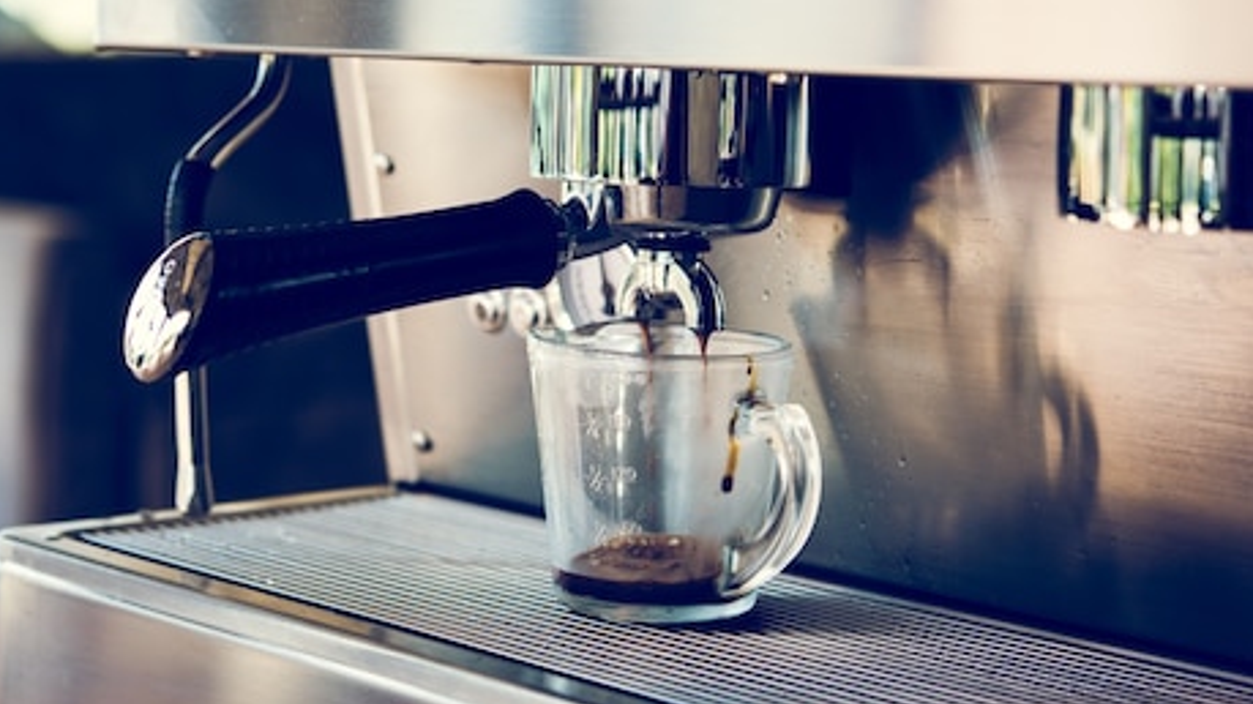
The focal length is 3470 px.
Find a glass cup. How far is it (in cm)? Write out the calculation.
Pixel: (670, 467)
Endpoints: (621, 323), (722, 618)
Span in the image = √((722 - 621)² + (618 - 323)²) = 312 px
Physical span ≈ 8.1 cm
Distance = focal length · physical span / span in the image = 3470 · 8.1 / 312 = 90.1 cm
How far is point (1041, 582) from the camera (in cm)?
91.3
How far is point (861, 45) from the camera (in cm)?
79.0
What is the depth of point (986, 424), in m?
0.920
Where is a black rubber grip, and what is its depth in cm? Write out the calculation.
Pixel: (369, 268)
Endpoints: (203, 304), (563, 227)
Span in the image = √((563 - 203)² + (304 - 227)²) = 368 px
Physical span ≈ 9.1 cm
Distance = focal length · physical span / span in the image = 3470 · 9.1 / 368 = 85.8 cm
